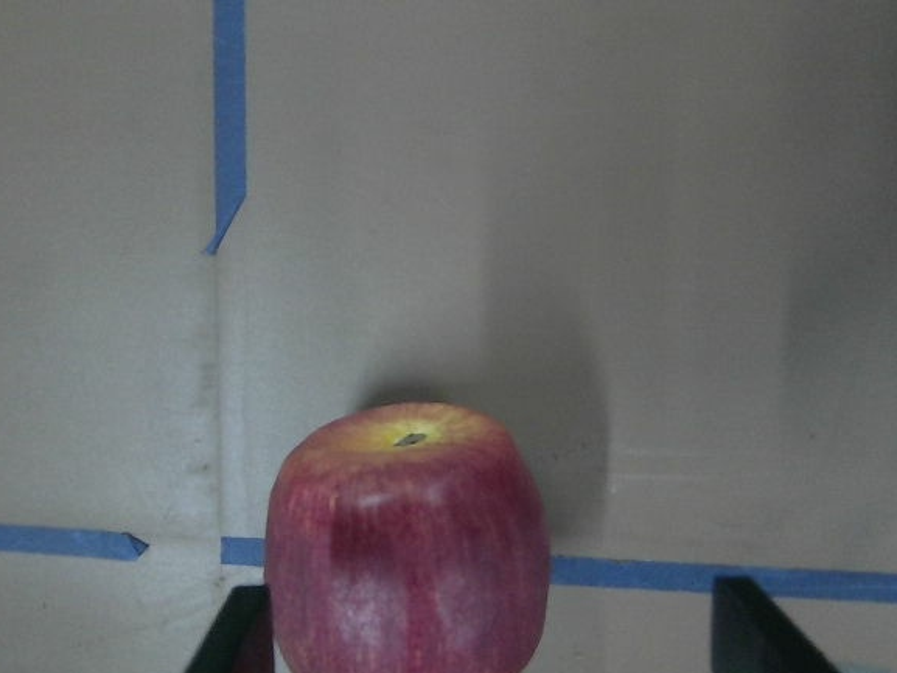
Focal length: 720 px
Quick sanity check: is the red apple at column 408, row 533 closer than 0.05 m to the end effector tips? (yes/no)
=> Yes
